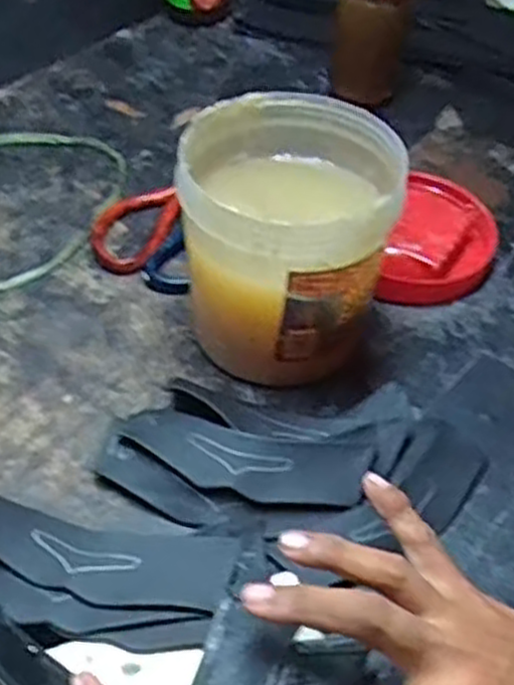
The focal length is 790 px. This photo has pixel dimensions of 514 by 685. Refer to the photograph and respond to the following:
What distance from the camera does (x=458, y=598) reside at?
347 mm

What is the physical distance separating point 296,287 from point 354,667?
0.607 ft

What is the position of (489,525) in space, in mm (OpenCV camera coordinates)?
(124, 97, 417)

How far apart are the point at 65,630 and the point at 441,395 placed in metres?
0.256

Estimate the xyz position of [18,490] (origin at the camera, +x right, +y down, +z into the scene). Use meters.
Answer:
(-0.128, 0.080, 0.418)

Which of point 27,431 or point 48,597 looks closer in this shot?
point 48,597

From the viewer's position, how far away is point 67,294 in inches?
20.62

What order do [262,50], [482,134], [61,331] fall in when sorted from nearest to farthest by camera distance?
[61,331]
[482,134]
[262,50]

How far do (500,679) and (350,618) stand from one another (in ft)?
0.217

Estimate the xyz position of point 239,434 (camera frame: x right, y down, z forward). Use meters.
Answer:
(-0.009, 0.049, 0.420)

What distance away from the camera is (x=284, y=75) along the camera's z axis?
28.60 inches

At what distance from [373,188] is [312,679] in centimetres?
26.6

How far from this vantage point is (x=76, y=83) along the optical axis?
0.701 metres

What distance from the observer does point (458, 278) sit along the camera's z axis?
0.529 m

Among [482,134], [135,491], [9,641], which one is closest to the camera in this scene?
[9,641]

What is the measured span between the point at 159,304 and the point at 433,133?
11.85 inches

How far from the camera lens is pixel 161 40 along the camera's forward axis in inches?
29.70

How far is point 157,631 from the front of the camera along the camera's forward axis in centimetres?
34.5

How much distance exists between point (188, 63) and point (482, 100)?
0.263 metres

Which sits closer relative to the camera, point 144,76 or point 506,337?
point 506,337

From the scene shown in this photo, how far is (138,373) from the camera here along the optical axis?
47.9cm

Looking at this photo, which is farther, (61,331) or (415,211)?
(415,211)

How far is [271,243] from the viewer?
1.262ft
